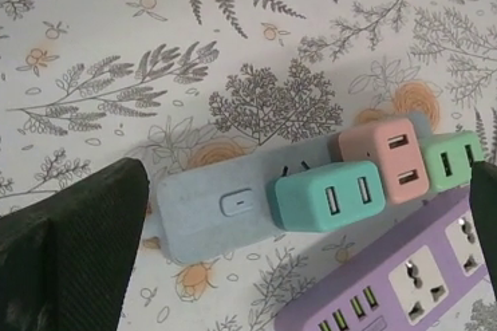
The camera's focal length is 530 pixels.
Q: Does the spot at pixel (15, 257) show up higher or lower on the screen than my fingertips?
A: lower
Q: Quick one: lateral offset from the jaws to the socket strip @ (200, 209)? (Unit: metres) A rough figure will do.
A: left: 0.05m
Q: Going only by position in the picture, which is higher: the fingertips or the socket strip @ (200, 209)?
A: the fingertips
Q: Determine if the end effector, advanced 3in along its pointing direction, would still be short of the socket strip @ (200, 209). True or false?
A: false
